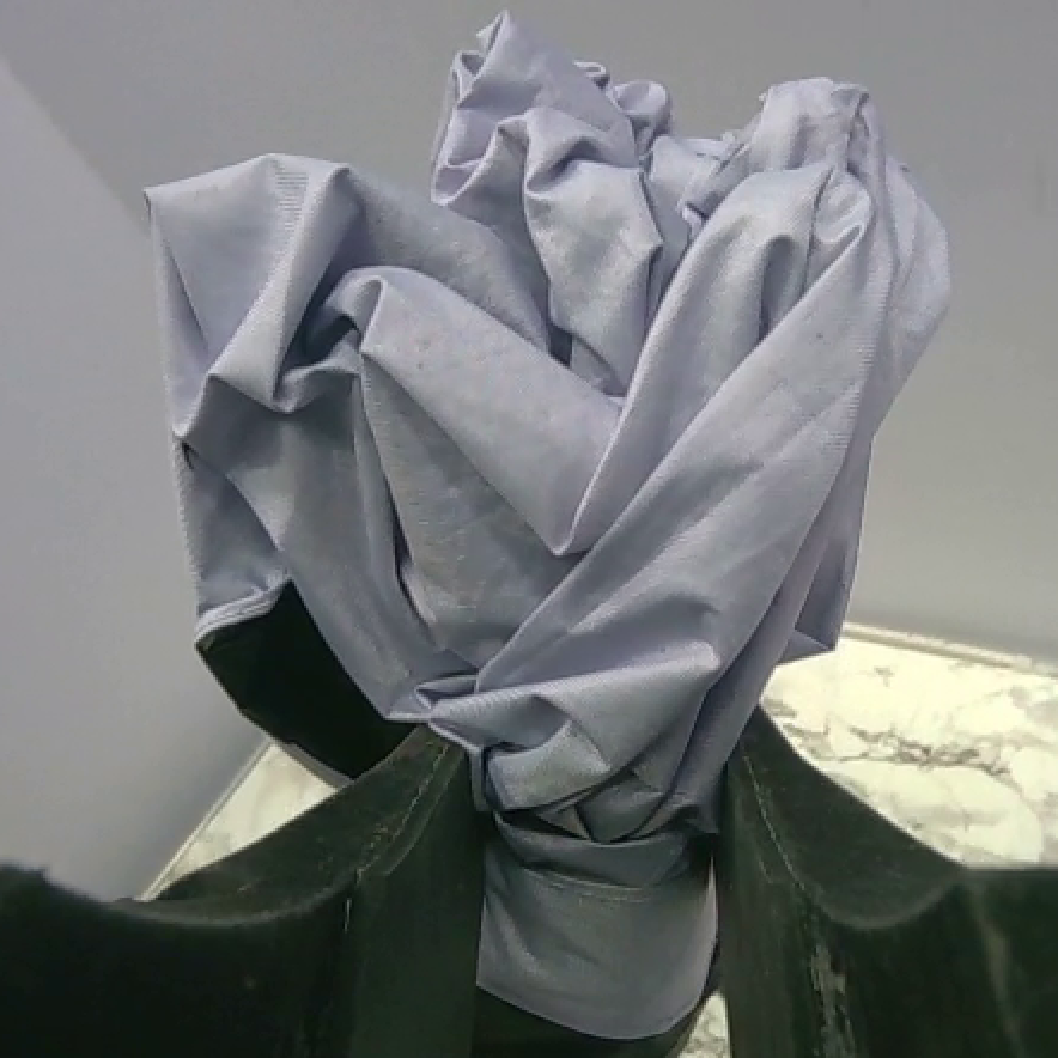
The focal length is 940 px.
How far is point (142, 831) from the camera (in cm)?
79.0
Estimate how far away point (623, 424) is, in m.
0.10
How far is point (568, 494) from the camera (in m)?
0.10
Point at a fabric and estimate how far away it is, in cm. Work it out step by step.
Position in the image: (539, 417)
Edges: (169, 380), (847, 601)
Size in pixels = sqrt((847 - 169)^2 + (601 - 380)^2) = 713 px
Physical size ≈ 8.3 cm
Distance from the camera = focal length * physical size / size in pixels = 940 * 8.3 / 713 = 10.9 cm
